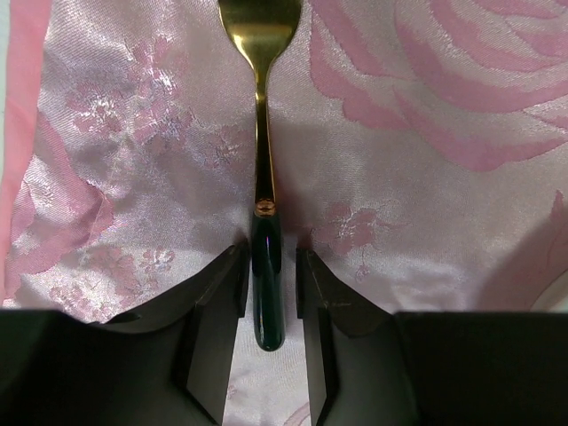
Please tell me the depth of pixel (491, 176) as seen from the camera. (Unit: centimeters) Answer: Estimated at 13.0 centimeters.
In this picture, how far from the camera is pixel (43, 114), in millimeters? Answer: 107 millimeters or so.
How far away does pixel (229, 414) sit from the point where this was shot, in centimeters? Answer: Maybe 21.2 centimeters.
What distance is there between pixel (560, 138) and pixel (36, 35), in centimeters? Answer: Roughly 17.0 centimeters.
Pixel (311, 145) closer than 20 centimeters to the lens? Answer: Yes
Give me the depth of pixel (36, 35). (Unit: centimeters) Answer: About 9.6 centimeters from the camera.
